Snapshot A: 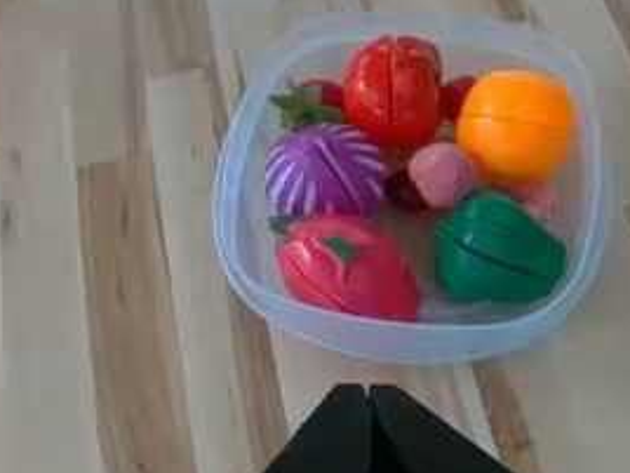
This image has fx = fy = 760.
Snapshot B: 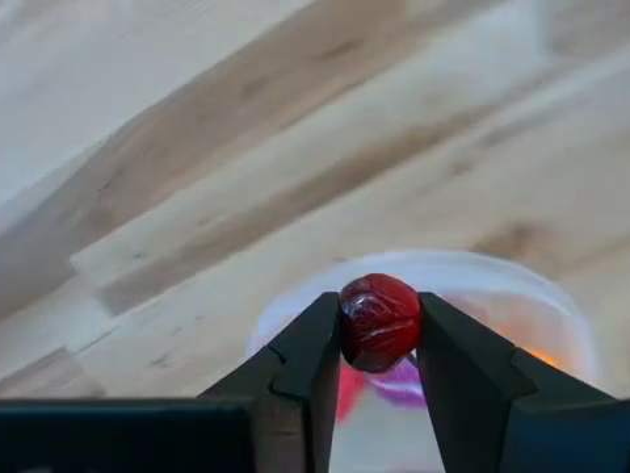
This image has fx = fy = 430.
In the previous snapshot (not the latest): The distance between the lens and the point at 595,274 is 14.1 in.
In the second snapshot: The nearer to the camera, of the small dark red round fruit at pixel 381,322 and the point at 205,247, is the small dark red round fruit at pixel 381,322.
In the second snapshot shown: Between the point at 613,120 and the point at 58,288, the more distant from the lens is the point at 58,288.
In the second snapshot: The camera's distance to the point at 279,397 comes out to 2.1 in.
